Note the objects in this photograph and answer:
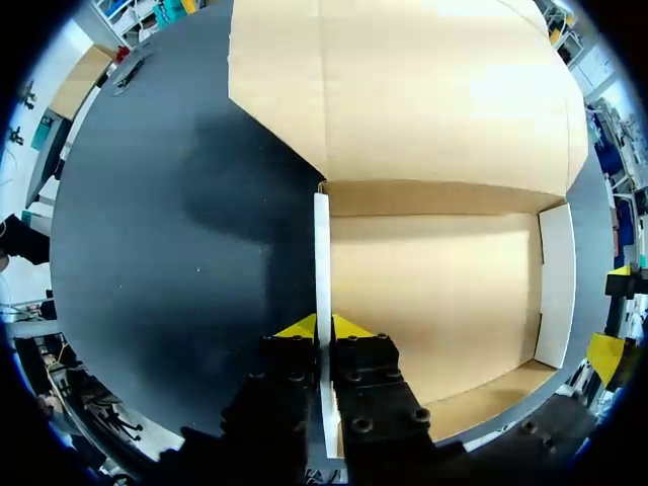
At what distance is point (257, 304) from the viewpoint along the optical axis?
0.12 meters

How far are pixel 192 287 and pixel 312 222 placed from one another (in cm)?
8.9

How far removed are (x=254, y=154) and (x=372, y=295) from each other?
4.49 inches

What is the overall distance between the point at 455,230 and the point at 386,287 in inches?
2.31

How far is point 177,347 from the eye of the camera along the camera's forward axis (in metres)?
0.11

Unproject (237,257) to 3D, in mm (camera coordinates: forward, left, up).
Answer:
(119, 52, -12)

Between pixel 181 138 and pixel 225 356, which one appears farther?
pixel 181 138

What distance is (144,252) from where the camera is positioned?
4.74 inches

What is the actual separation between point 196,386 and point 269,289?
0.338ft

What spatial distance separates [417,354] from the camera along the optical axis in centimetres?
11.1

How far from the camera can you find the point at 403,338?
0.368ft

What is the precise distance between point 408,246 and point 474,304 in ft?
0.21

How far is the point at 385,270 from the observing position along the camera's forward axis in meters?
0.12

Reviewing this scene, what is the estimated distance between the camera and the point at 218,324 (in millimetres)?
114

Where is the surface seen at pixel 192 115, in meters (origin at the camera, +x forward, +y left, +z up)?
(0.134, 0.113, 0.104)

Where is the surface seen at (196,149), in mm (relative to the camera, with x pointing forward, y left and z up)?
(129, 96, 66)

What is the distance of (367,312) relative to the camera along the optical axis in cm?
11.6

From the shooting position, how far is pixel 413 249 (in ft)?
0.39

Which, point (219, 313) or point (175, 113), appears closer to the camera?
point (219, 313)

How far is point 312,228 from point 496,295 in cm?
13.7
